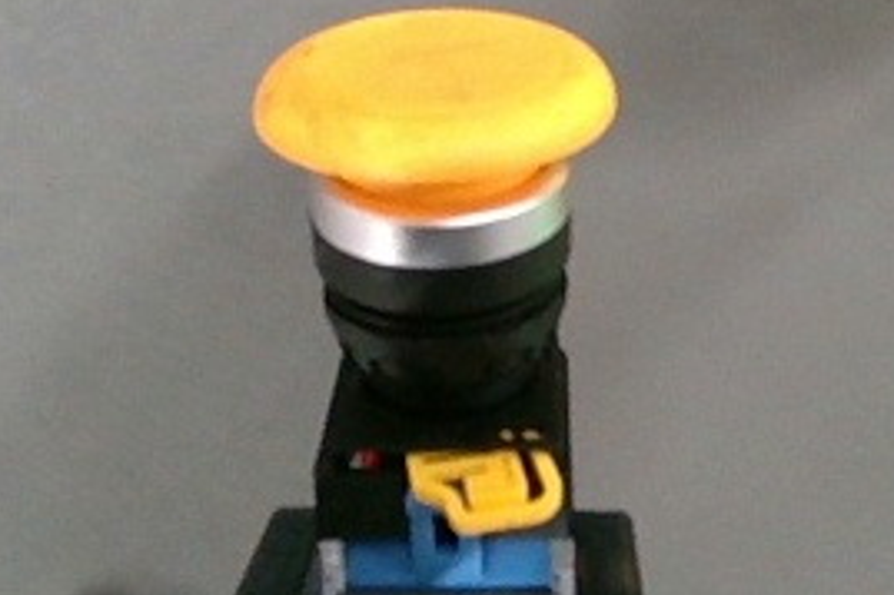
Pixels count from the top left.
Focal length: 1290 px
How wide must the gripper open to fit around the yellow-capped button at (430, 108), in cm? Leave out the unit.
3.8
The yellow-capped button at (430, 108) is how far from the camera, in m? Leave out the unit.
0.128
